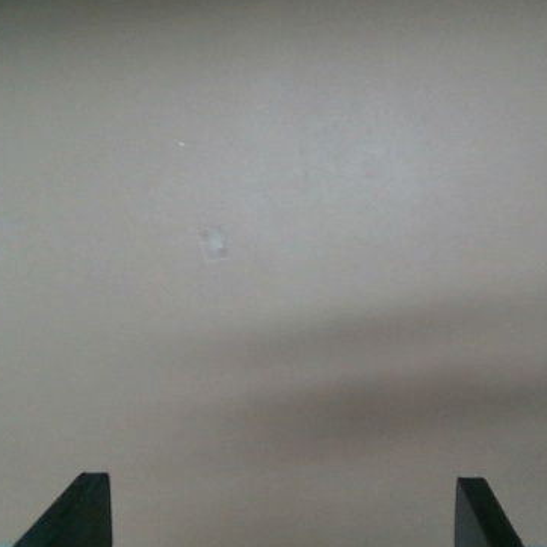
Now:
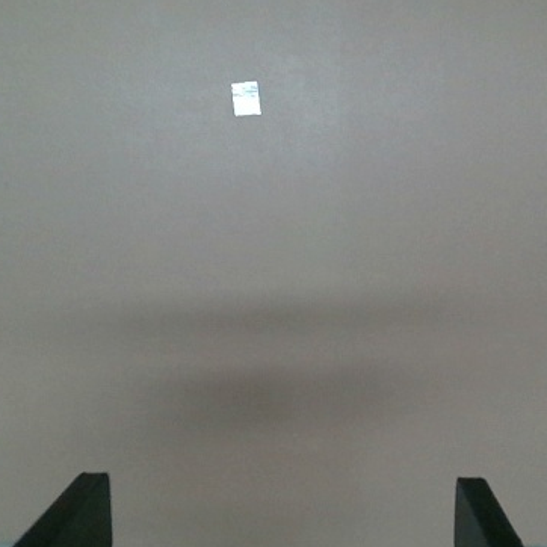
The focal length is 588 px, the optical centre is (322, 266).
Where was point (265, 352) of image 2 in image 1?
[274, 507]
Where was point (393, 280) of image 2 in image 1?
[401, 416]
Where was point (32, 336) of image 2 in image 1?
[39, 511]
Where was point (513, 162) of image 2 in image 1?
[514, 273]
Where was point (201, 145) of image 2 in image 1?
[181, 301]
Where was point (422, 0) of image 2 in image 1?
[386, 120]
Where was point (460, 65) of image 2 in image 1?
[438, 180]
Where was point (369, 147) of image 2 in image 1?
[353, 279]
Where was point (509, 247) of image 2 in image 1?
[526, 365]
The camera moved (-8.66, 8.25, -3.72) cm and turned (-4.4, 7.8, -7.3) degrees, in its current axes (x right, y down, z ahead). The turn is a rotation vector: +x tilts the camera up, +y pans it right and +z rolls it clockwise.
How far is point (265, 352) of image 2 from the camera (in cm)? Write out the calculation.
Same point in image 1: (274, 507)
Lens distortion: small
With the camera's turn undone = (274, 507) rotated by (4.4, -7.8, 7.3) degrees = (167, 448)
Shift in x = 167 - 265 = -98 px
Pixels from centre = 167 - 322 = -155 px
Depth = (focal length * move right - pixels from centre * move ahead) / shift = (588 * (-8.66) - (-155) * (-3.72)) / (-98) = (-5092.08 - 576.6) / (-98) = -5668.68 / (-98) = 57.8 cm
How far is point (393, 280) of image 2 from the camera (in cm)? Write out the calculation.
Same point in image 1: (401, 416)
Lens distortion: small
With the camera's turn undone = (401, 416) rotated by (4.4, -7.8, 7.3) degrees = (304, 371)
Shift in y = 371 - 280 = 91 px
Pixels from centre = 371 - 266 = 105 px
Depth = (focal length * move down - pixels from centre * move ahead) / shift = (588 * 8.25 - 105 * (-3.72)) / 91 = (4851 - (-390.6)) / 91 = 5241.6 / 91 = 57.6 cm
